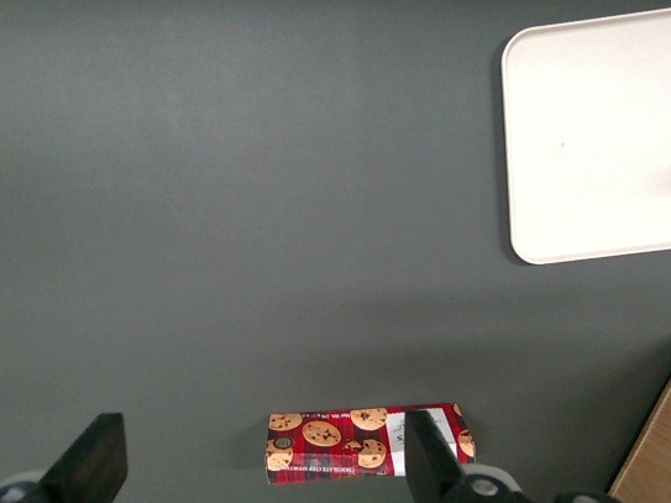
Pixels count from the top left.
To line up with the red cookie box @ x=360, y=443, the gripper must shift right.
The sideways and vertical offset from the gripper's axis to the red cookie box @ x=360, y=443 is 0.089 metres right and 0.227 metres down.
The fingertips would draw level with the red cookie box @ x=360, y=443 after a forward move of 0.366 metres.
